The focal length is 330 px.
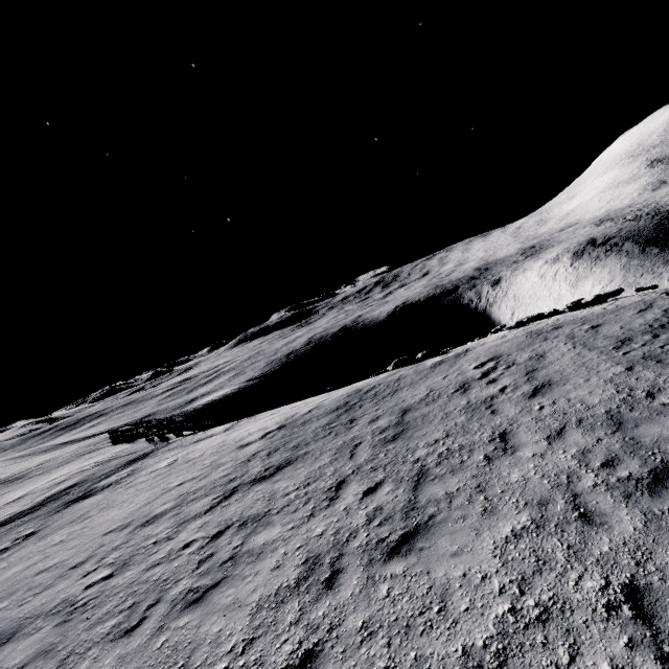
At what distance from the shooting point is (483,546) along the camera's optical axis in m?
5.16

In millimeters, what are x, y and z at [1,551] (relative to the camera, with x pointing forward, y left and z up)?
(13852, 13787, -8982)

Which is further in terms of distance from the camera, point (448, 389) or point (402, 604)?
point (448, 389)

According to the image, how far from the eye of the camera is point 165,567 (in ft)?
26.3

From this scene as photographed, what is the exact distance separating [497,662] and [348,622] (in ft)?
6.63

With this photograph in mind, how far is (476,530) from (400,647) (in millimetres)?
2098

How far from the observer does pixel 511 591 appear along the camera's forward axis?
4355mm

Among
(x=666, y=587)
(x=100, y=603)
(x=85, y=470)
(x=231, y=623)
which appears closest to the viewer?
(x=666, y=587)

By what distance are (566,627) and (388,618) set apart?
2157mm

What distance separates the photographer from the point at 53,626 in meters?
7.48

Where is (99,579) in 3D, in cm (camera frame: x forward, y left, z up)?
(864, 606, -633)

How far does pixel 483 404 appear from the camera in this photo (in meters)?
9.73

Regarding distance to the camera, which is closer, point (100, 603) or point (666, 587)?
point (666, 587)

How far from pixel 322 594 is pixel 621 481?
5.15 m

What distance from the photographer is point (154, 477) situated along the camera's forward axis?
51.1 ft

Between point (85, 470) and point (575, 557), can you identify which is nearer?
point (575, 557)

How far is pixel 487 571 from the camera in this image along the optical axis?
15.6ft

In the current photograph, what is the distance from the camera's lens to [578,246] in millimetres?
72562

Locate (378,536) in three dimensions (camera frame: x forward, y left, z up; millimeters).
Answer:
(6223, -826, -3763)

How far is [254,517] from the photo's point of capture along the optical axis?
8.59 m

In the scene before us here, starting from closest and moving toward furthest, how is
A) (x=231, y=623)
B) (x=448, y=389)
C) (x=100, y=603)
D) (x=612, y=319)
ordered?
(x=231, y=623), (x=100, y=603), (x=448, y=389), (x=612, y=319)

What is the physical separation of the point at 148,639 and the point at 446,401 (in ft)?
30.0

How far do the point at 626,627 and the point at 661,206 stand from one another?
110 metres
